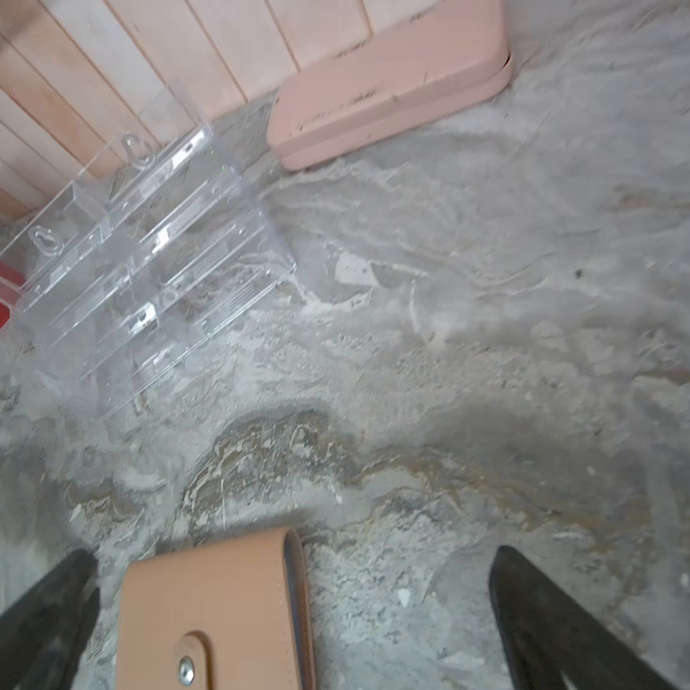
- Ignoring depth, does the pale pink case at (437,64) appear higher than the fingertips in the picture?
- Yes.
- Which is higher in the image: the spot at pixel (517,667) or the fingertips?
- In the image, the fingertips appear higher than the spot at pixel (517,667).
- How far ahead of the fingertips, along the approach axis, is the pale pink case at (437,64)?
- I'd say 235 mm.
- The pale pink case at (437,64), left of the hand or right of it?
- Right, no doubt.
